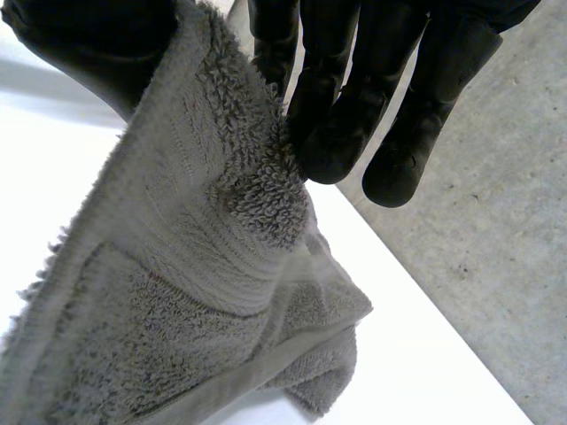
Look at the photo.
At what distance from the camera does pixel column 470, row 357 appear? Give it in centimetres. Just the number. 53.8
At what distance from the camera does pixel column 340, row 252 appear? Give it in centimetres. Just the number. 55.3
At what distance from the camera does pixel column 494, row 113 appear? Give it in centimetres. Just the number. 51.0
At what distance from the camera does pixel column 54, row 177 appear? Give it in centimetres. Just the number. 40.5
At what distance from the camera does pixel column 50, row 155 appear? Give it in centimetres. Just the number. 42.0
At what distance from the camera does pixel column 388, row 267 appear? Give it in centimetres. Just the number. 58.7
